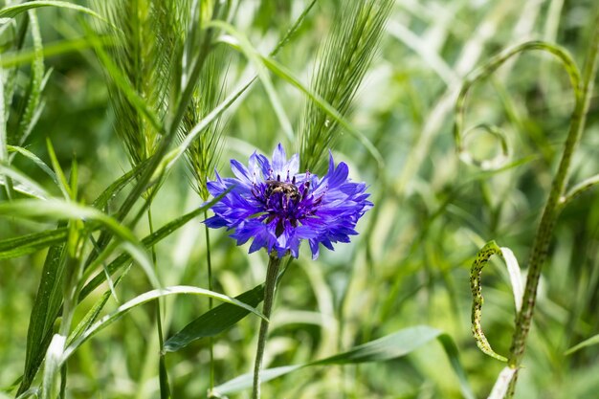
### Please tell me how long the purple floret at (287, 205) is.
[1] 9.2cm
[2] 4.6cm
[2]

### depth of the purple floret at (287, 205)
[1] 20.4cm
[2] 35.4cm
[2]

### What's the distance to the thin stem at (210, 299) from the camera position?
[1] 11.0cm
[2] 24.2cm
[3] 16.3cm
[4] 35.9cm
[4]

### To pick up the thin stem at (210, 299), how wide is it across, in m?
0.001m.

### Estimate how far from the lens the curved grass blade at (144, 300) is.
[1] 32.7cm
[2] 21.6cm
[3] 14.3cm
[1]

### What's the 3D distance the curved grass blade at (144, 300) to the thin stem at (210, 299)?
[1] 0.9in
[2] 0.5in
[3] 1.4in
[3]

